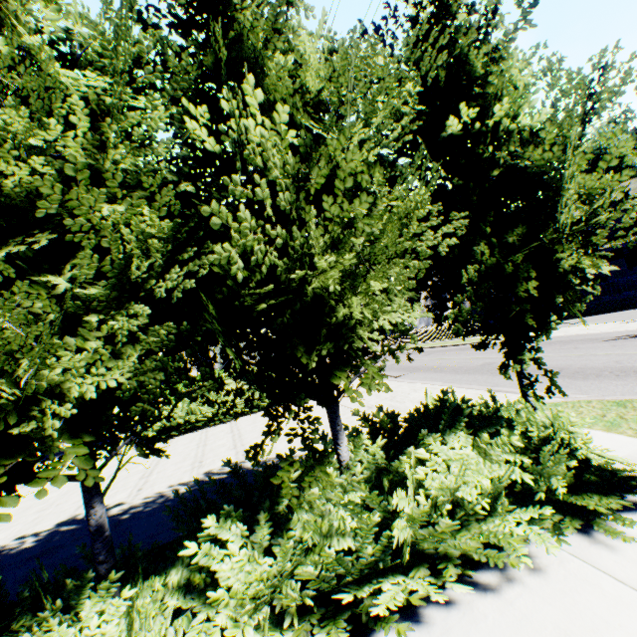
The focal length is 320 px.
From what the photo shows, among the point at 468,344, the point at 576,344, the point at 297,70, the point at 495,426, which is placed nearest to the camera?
the point at 297,70

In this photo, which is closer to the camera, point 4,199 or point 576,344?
point 4,199

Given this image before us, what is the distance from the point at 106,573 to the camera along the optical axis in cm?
291

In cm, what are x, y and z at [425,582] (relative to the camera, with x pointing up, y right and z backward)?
(-241, 98, -290)

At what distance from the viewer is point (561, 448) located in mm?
3420

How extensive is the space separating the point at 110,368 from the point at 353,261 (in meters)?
2.30

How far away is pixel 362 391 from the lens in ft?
46.1

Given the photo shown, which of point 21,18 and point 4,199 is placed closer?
point 4,199

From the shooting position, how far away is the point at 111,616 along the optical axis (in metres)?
2.68

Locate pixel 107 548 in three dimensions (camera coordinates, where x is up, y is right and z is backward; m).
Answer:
(-2.14, -1.95, -2.96)

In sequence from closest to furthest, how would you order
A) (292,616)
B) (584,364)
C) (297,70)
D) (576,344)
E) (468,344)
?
(292,616), (297,70), (584,364), (576,344), (468,344)

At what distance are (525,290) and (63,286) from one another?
16.0 feet

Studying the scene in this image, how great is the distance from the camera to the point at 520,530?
10.8 feet

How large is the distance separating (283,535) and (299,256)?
262 cm

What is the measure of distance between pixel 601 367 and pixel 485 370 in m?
3.77

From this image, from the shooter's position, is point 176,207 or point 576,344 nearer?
point 176,207

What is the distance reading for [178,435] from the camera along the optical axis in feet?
47.3

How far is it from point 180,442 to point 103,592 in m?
11.1

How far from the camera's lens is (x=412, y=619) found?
2.79 metres

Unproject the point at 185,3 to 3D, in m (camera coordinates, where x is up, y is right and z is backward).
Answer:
(3.36, -1.42, -3.40)

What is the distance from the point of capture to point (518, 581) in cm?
291

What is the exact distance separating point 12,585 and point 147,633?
461cm

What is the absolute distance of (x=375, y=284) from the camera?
247 cm
